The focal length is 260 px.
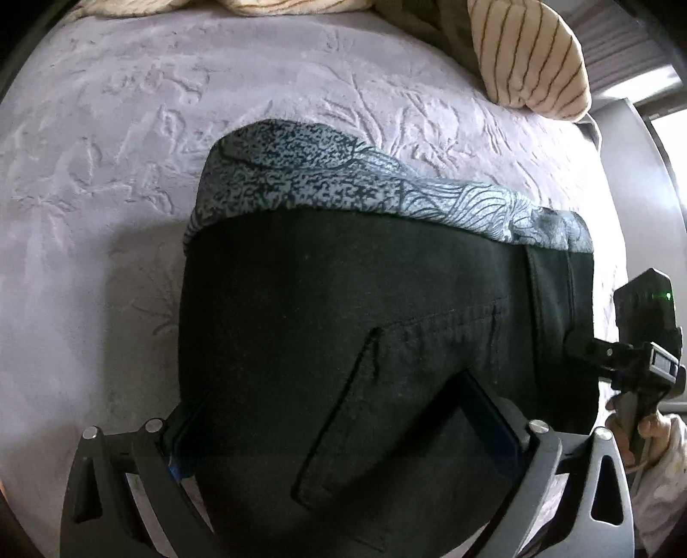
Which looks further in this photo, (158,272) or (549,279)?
(549,279)

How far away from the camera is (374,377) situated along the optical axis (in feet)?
0.309

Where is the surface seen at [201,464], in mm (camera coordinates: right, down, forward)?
(-52, 61, 69)

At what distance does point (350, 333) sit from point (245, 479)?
2.65 inches

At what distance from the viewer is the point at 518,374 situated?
0.418 feet

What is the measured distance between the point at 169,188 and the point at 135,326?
0.062 m

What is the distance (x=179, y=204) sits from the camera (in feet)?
0.307

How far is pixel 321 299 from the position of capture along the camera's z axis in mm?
90

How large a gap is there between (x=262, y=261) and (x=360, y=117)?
0.104 m

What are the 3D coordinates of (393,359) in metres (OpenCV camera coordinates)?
(0.018, 0.025, 0.098)

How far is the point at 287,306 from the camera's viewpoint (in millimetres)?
86

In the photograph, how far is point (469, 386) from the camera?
96 mm

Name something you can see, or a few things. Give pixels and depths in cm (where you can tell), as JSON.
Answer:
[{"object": "folded black pants", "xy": [365, 344], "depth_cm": 9.4}, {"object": "lilac bedspread", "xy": [129, 172]}]

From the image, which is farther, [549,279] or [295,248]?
[549,279]

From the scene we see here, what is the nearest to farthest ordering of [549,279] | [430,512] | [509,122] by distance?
[430,512] → [549,279] → [509,122]

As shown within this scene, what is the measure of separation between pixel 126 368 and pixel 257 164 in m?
0.097

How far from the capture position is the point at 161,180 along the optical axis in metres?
0.091

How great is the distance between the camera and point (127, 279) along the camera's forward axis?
82mm
